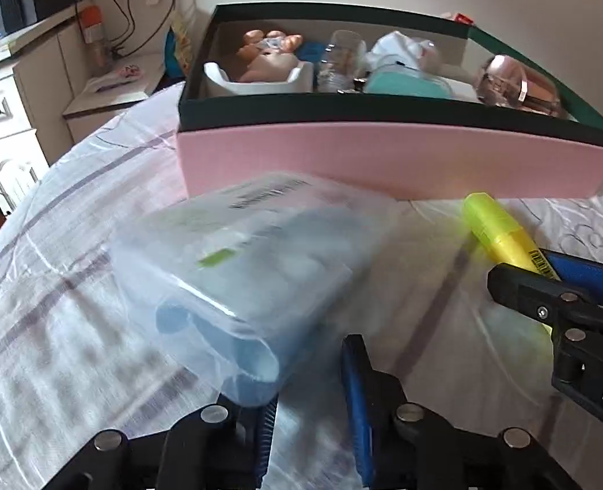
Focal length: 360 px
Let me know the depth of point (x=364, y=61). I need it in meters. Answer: 0.232 meters.
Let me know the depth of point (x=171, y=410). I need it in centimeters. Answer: 10.2 centimeters.
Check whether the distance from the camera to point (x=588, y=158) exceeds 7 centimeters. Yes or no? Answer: Yes.
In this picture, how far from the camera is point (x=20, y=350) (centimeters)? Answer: 10.7 centimeters.
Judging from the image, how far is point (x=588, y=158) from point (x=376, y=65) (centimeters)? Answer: 16.9 centimeters.
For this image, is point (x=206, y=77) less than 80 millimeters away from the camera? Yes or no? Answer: No.
